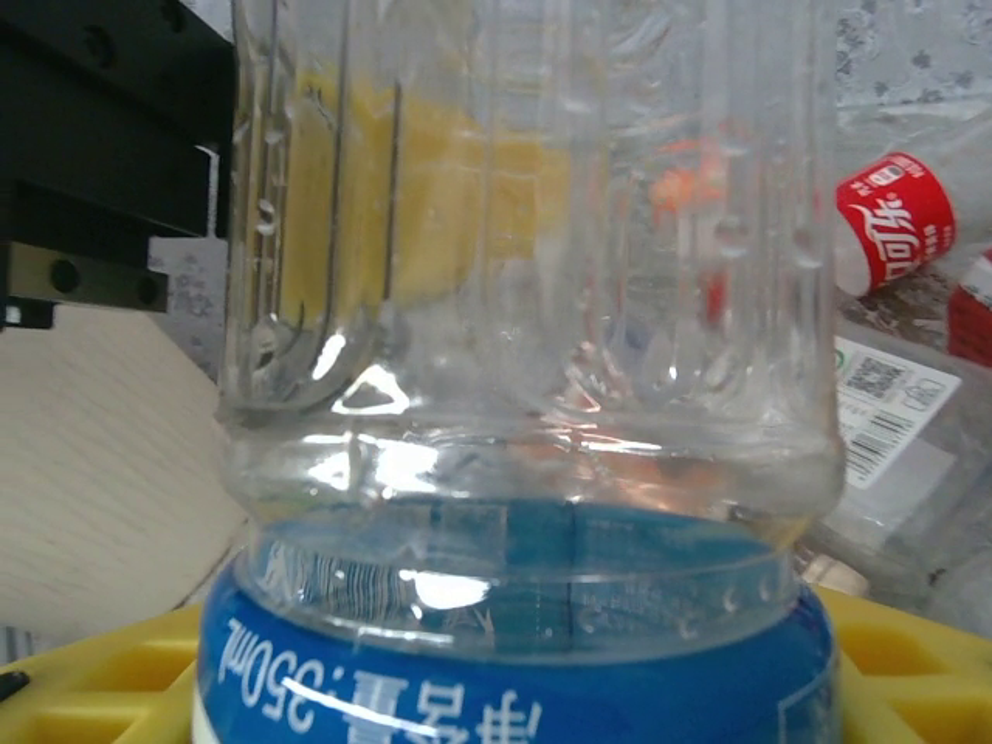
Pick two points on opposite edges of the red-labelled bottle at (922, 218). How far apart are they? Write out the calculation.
Real span ≈ 5.8 cm
Edges: (894, 152), (938, 256)
Span in pixels = √((938 − 894)² + (256 − 152)²) = 113 px
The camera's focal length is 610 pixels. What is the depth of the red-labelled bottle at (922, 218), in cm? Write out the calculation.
Distance from the camera = focal length × real span ÷ span in pixels = 610 × 5.8 ÷ 113 = 31.3 cm
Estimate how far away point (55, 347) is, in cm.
36.6
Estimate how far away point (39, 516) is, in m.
0.366
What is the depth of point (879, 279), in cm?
31.3
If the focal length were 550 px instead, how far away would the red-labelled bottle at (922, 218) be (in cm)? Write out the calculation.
Distance from the camera = focal length × real span ÷ span in pixels = 550 × 5.8 ÷ 113 = 28.2 cm
